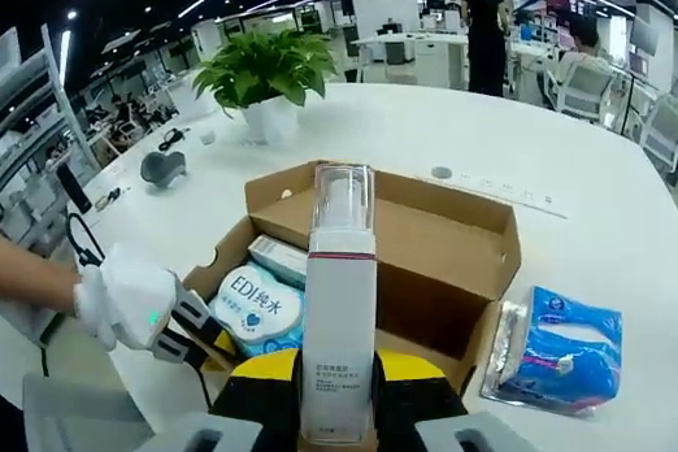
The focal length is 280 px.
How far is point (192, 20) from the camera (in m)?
4.309
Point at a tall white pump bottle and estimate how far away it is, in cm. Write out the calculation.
Pixel: (337, 303)
Opposite edges: (304, 303), (375, 306)
Size in the image = sqrt((375 - 304)^2 + (306 - 303)^2) = 71 px
Real size: about 2.7 cm
Depth = focal length * real size / size in the image = 280 * 2.7 / 71 = 10.6 cm
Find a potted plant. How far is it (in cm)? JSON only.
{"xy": [265, 66], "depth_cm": 55.1}
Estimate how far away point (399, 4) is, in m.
3.666
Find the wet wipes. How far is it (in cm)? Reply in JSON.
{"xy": [257, 300], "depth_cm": 26.7}
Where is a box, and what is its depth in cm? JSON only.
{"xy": [439, 242], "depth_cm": 27.5}
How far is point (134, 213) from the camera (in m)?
0.603
